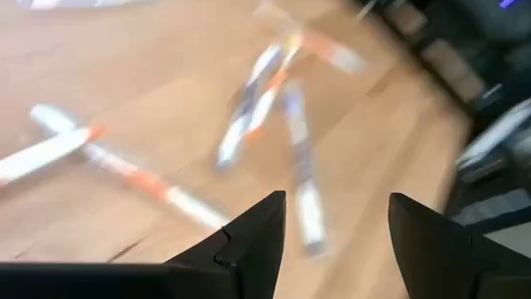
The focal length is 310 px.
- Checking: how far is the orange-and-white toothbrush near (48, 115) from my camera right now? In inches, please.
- Close to 9.0 inches.
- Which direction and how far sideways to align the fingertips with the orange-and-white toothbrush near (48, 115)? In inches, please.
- 8.0 inches to the left to line up with the orange-and-white toothbrush near (48, 115).
